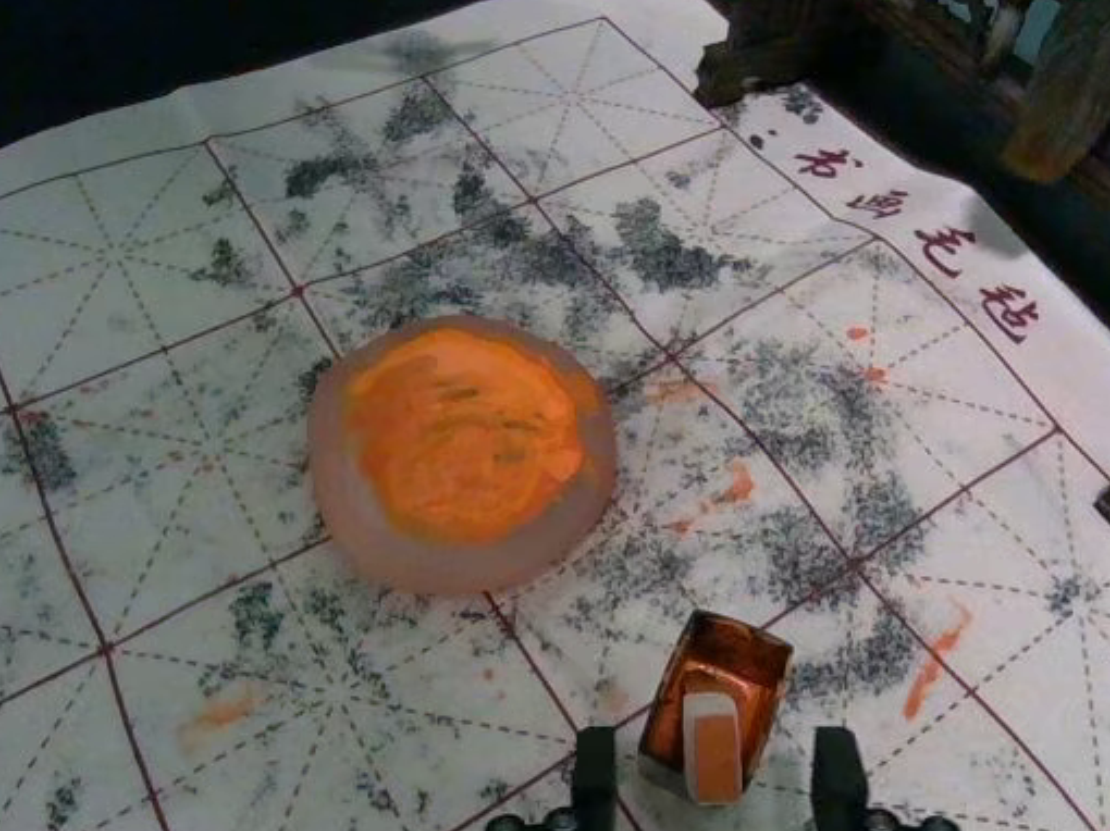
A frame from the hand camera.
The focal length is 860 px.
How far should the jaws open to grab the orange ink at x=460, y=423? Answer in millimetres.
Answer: 76
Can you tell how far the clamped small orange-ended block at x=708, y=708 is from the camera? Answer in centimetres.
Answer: 16.1
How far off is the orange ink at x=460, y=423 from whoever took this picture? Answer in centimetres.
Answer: 27.1
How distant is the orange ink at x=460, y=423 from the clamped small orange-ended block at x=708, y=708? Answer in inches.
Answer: 5.8
